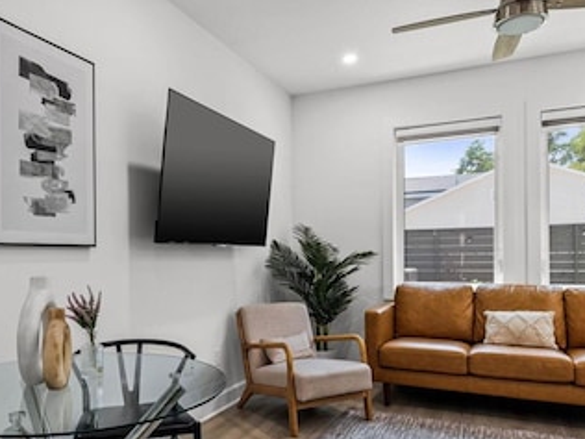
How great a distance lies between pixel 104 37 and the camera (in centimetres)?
274

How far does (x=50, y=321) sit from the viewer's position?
4.86 feet

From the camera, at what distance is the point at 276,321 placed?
3916mm

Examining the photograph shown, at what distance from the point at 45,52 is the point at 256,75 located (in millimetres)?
2488

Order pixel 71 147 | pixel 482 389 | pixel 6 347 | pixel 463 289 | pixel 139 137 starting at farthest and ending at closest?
pixel 463 289, pixel 482 389, pixel 139 137, pixel 71 147, pixel 6 347

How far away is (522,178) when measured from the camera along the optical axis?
461 centimetres

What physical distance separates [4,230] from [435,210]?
392 centimetres

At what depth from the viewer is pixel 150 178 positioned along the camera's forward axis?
3088 millimetres

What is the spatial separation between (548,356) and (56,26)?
12.0 feet

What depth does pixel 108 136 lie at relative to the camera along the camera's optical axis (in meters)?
2.73

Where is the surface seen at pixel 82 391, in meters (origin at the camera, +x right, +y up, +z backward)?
(-0.70, -0.57, -1.55)

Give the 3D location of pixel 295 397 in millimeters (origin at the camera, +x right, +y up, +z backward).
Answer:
(4, -1194, -3269)

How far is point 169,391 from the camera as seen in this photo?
1.54 m

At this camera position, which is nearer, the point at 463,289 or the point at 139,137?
the point at 139,137

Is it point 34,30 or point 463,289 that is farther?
point 463,289

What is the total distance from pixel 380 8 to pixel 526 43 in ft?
4.87

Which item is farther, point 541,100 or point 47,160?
point 541,100

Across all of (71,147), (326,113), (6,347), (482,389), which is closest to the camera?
(6,347)

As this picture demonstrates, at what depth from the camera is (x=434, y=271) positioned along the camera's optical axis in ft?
16.2

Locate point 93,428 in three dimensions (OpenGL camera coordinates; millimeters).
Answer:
(-529, -554, -1231)

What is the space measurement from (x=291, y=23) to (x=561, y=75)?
2.41 meters

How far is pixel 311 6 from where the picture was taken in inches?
139

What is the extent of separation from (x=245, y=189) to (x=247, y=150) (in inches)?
11.3
